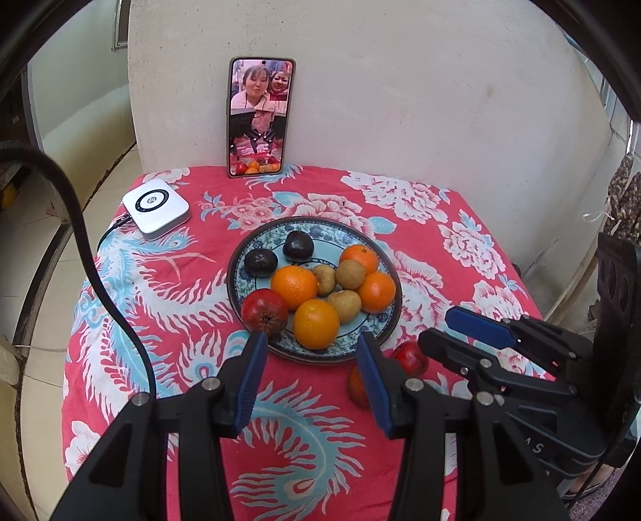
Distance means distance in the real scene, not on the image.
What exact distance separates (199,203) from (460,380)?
32.7 cm

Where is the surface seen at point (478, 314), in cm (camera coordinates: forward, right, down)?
(14.5, 12.2, 2.9)

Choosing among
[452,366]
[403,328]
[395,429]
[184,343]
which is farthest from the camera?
[403,328]

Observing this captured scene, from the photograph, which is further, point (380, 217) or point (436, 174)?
point (436, 174)

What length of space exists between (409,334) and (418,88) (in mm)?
326

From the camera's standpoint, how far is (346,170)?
34.9 centimetres

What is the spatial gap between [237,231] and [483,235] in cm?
38.1

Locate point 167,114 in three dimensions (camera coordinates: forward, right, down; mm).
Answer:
(225, -182, -204)

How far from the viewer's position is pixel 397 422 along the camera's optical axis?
0.208 ft

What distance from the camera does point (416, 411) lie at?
0.06m

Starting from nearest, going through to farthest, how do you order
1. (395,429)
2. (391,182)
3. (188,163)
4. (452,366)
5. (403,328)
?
(395,429) → (452,366) → (403,328) → (188,163) → (391,182)

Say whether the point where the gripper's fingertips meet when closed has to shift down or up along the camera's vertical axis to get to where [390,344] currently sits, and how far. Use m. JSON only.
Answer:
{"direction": "down", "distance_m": 0.023}

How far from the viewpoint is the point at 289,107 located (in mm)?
250

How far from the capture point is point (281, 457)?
125 mm

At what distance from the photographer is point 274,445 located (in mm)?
130

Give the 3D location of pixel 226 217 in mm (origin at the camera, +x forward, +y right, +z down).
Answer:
(243, -88, -59)

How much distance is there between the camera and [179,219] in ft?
0.73

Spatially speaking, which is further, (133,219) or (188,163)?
(188,163)

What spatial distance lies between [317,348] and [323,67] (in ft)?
1.01

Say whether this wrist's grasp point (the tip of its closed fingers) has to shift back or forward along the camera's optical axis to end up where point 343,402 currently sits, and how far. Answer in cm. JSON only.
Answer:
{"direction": "forward", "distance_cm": 2.3}

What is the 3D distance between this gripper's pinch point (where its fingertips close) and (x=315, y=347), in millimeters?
32

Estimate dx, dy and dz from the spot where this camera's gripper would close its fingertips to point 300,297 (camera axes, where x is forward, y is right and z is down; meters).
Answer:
(0.041, -0.006, -0.019)

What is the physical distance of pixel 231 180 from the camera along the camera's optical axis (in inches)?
11.48

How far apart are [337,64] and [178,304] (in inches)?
12.51

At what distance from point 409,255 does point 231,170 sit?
0.24 m

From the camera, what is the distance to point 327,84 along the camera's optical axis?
23.9 cm

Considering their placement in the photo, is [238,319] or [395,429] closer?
[395,429]
